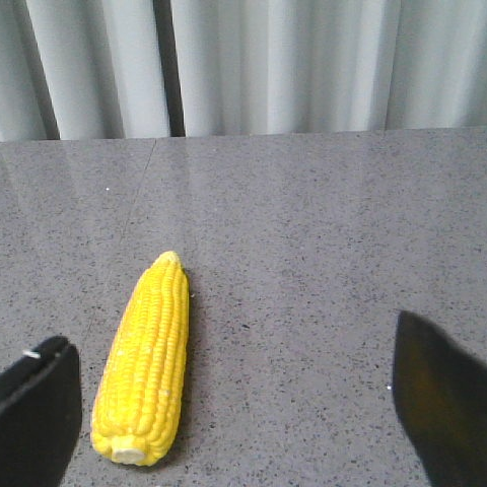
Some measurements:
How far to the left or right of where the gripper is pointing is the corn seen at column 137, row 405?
left by 6 centimeters
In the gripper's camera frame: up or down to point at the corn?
down
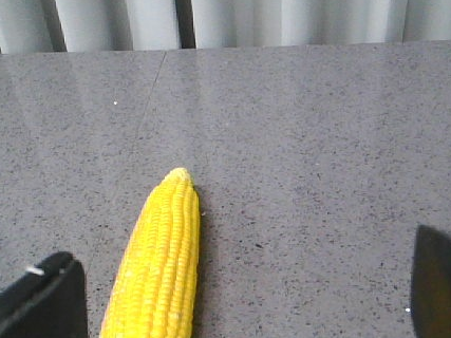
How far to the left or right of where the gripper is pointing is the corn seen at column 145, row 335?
left by 6 centimeters
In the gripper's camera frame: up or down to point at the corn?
down
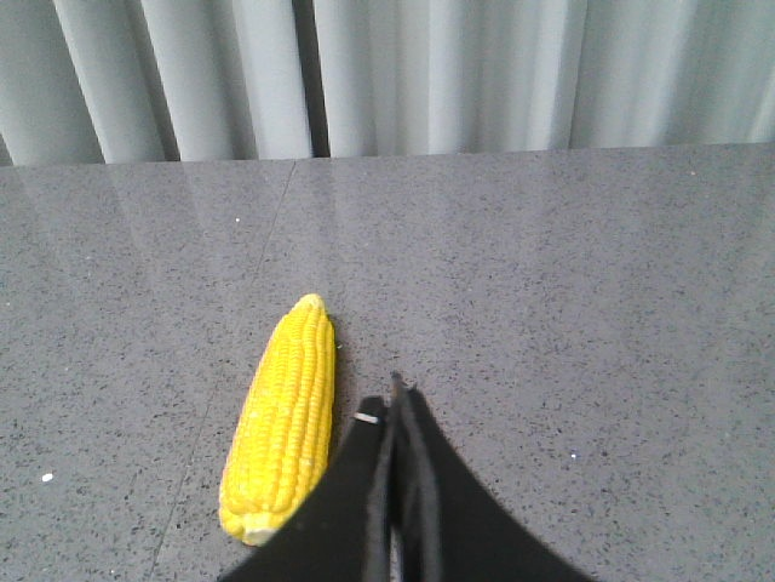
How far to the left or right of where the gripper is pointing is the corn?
left by 5 centimeters
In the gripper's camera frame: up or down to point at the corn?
down
